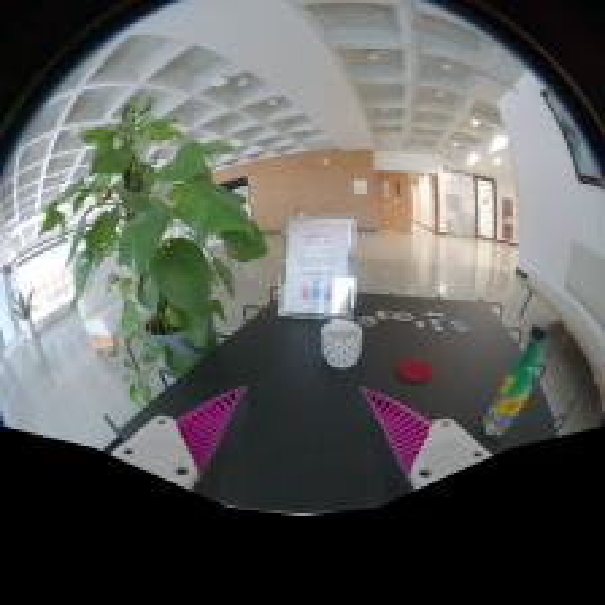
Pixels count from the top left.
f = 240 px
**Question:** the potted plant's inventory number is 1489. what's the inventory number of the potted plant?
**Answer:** the potted plant's inventory number is 1489.

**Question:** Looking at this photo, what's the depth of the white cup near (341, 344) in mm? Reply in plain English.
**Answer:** 482 mm or so.

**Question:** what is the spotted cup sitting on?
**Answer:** the black table

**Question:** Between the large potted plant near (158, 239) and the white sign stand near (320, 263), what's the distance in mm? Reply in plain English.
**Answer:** Around 486 mm.

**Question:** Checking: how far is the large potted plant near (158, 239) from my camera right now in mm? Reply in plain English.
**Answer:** Around 407 mm.

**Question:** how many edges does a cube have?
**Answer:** a cube has 12 edges.

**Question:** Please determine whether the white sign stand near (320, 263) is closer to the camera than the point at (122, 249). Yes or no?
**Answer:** no

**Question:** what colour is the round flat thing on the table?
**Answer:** it's red.

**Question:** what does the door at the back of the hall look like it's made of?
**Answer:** it looks like it's made of wood.

